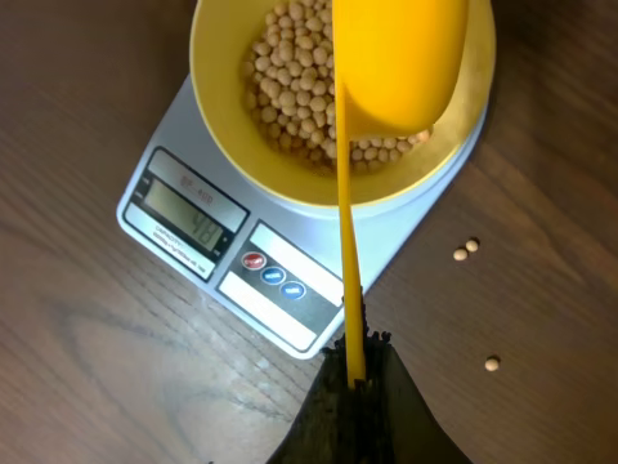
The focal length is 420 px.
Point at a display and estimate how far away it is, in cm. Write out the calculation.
Position in the image: (162, 200)
Edges: (150, 190), (217, 240)
Size in the image = √((217 - 150)² + (240 - 190)²) = 84 px
Physical size ≈ 5.0 cm
Depth = focal length · physical size / size in the image = 420 · 5.0 / 84 = 25.0 cm
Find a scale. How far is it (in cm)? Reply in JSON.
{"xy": [251, 244], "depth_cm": 24.3}
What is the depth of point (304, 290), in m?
0.243
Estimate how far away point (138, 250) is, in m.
0.274
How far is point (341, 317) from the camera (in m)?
0.243
